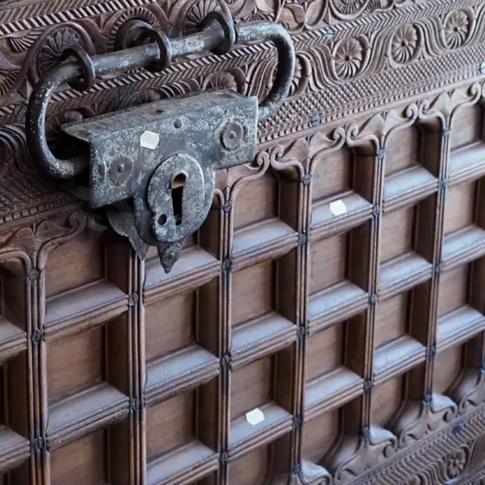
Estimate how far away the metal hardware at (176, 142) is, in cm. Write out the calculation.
Opposite edges: (272, 21), (115, 232)
Physical size ≈ 15.7 cm
Size in pixels = √((272 − 115)² + (232 − 21)²) = 263 px
Focal length ≈ 1380 px
Depth = focal length × physical size ÷ size in pixels = 1380 × 15.7 ÷ 263 = 82.4 cm
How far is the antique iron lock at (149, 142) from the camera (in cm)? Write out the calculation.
Opposite edges: (274, 22), (117, 233)
Physical size ≈ 15.7 cm
Size in pixels = √((274 − 117)² + (233 − 22)²) = 263 px
Depth = focal length × physical size ÷ size in pixels = 1380 × 15.7 ÷ 263 = 82.4 cm
